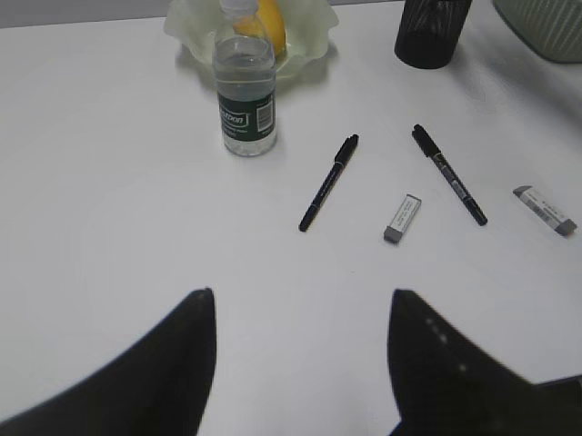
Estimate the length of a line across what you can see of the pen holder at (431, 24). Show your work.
Physical size: about 7.5 cm
Edge pixels: (400, 23), (458, 37)
Size in pixels = sqrt((458 - 400)^2 + (37 - 23)^2) = 60 px
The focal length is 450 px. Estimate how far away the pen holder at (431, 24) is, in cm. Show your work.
Distance = focal length * physical size / size in pixels = 450 * 7.5 / 60 = 56.2 cm
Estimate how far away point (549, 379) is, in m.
0.35
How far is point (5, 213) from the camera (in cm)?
42.5
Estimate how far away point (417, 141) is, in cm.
50.3
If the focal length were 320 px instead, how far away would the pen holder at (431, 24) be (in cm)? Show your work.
Distance = focal length * physical size / size in pixels = 320 * 7.5 / 60 = 40.0 cm
